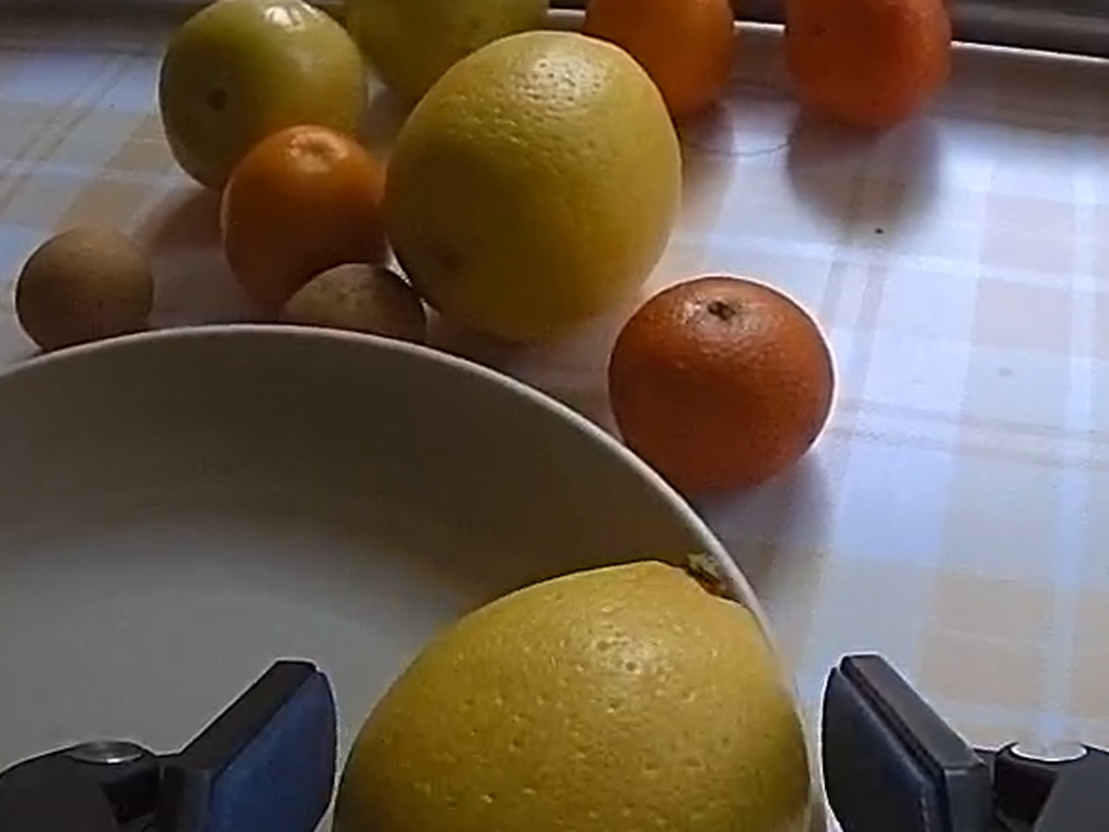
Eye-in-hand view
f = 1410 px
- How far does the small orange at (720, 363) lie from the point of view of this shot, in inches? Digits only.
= 9.0
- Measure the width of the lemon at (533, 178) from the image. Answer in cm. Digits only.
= 5.7
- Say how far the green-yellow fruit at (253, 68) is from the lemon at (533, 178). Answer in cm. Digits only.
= 8.3
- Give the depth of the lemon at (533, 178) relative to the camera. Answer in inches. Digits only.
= 9.7
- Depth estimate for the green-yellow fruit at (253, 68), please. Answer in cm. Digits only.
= 29.2
